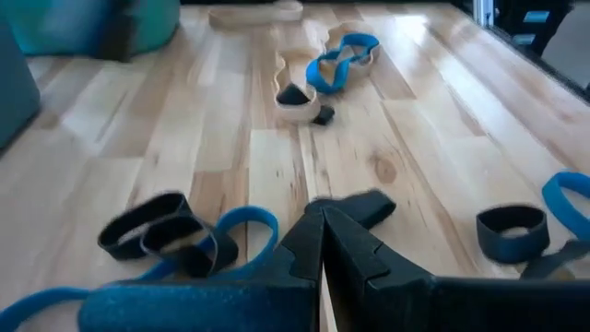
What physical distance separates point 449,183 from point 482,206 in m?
0.03

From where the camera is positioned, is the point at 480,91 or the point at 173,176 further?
the point at 480,91

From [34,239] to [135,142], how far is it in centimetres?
10.1

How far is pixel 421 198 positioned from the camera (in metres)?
0.22

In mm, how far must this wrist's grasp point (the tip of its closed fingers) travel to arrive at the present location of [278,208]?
107

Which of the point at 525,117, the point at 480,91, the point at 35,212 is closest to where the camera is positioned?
the point at 35,212

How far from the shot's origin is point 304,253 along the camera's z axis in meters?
0.07

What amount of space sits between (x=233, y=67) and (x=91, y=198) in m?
0.21

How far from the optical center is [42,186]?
22.2 centimetres

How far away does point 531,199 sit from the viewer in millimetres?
224

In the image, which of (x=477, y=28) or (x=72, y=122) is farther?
(x=477, y=28)

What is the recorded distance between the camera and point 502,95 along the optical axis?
1.074ft

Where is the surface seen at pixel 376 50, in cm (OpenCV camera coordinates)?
(10.1, -15.0, 37.7)

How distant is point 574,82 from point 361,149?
11.77 inches

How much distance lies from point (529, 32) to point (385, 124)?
20.48 inches

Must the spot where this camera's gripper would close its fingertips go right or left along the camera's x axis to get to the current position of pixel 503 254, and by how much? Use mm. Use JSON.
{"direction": "right", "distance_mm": 109}

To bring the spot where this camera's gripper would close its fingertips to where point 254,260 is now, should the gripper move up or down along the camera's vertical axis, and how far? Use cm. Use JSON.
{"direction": "down", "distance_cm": 3.6}

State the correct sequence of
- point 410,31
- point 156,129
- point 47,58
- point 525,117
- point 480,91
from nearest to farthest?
point 156,129 → point 525,117 → point 480,91 → point 47,58 → point 410,31

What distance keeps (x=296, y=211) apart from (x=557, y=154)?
0.784 feet

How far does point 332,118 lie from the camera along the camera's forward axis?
0.950 feet

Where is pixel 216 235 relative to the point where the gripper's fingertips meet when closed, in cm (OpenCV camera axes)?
(-5.5, 1.8, 5.6)

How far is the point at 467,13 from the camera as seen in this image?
1.668 feet

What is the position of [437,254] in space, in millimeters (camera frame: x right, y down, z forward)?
(90, 55, 191)

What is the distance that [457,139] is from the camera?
0.893 ft

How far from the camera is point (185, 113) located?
29.1cm

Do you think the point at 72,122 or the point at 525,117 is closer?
the point at 72,122

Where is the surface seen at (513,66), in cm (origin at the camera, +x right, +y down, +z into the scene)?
(27.5, -13.0, 37.5)
